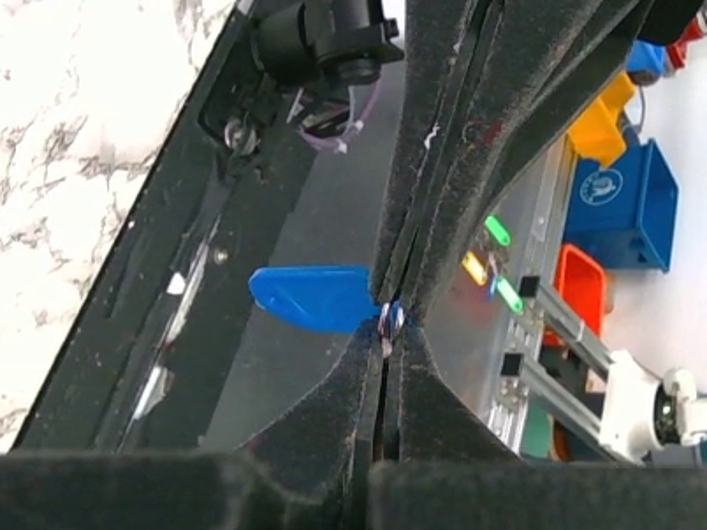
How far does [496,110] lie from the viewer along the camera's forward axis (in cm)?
10.6

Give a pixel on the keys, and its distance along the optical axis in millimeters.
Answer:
(312, 296), 154 millimeters

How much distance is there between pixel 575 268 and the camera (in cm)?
213.9

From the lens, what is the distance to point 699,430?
3.209 feet

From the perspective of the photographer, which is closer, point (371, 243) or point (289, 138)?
point (289, 138)

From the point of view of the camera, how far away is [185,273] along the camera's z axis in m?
0.528

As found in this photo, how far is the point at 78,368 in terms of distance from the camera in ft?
1.530

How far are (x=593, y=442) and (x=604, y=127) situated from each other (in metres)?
0.466

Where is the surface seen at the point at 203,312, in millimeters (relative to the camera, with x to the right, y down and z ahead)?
(-113, 36, 537)

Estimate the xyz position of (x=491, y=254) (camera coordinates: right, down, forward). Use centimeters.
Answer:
(17.1, -1.3, 84.1)

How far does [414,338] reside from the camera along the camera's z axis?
0.131 m

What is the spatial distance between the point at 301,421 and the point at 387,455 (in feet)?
0.049

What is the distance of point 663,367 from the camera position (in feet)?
7.415

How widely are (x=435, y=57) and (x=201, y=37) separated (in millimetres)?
486

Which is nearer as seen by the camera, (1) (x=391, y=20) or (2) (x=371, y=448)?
(2) (x=371, y=448)

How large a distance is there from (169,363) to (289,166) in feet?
0.653

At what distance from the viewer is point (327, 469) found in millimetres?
74

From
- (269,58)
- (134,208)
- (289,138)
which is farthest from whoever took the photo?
(289,138)
